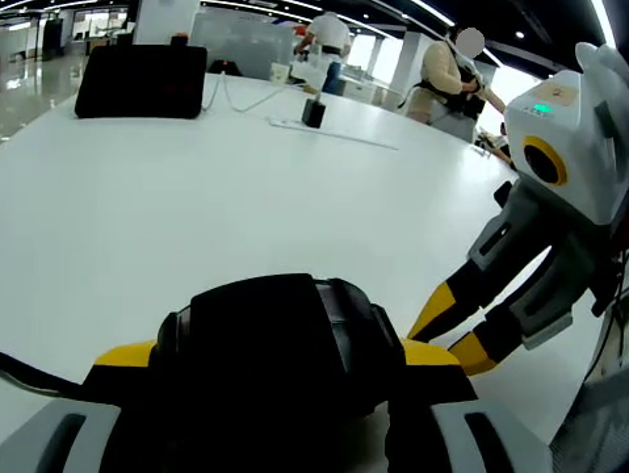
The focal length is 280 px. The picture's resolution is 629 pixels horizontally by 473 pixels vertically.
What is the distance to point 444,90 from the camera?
1.32 meters

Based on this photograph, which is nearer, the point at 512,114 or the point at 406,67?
the point at 512,114

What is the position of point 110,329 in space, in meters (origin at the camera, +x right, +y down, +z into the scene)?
(-0.115, 0.057, 0.123)

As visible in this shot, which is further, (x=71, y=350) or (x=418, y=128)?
(x=418, y=128)

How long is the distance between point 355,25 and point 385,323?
6.63 metres

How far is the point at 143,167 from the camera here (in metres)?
0.26

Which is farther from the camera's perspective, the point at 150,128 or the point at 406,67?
the point at 406,67

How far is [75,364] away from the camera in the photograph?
96 mm

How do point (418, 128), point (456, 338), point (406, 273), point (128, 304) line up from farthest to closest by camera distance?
point (418, 128) > point (406, 273) > point (456, 338) > point (128, 304)

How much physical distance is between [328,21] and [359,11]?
366.2 cm

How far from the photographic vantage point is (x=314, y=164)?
387 millimetres

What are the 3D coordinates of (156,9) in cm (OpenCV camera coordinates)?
(-242.8, -362.2, 279.9)

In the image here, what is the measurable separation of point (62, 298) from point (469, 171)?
2.935 ft

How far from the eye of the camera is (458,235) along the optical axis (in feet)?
1.15

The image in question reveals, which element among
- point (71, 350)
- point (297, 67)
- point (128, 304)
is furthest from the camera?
point (297, 67)

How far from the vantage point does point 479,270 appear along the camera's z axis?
0.500 feet

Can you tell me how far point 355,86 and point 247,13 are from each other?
3.69 m

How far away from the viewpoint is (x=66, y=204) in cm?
17.6

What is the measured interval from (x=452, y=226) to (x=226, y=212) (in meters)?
0.30

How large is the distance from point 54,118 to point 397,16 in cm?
625.6

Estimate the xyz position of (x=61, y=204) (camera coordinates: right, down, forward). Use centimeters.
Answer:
(-22.7, -2.5, 17.3)

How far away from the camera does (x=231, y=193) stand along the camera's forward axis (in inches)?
10.55

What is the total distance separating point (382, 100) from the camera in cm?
447.3
